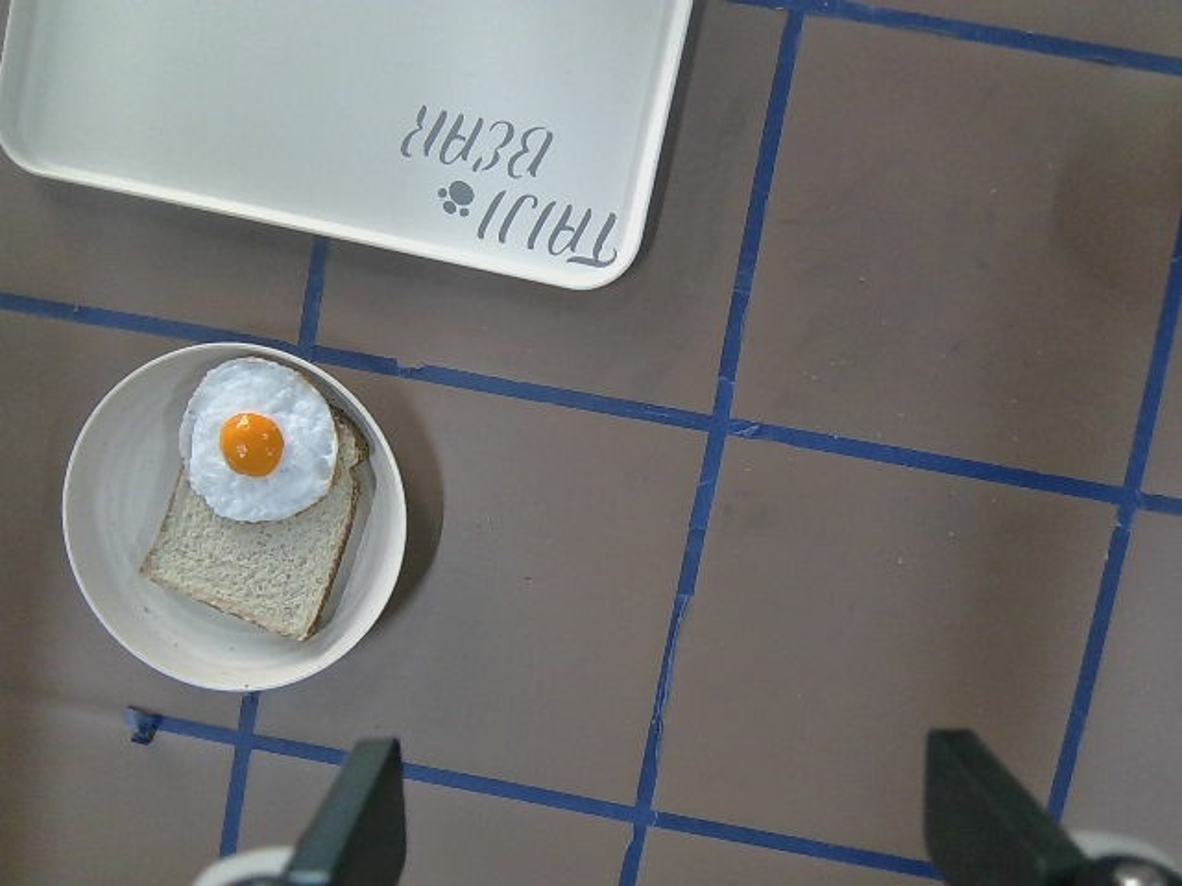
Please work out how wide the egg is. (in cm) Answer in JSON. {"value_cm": 9.1}
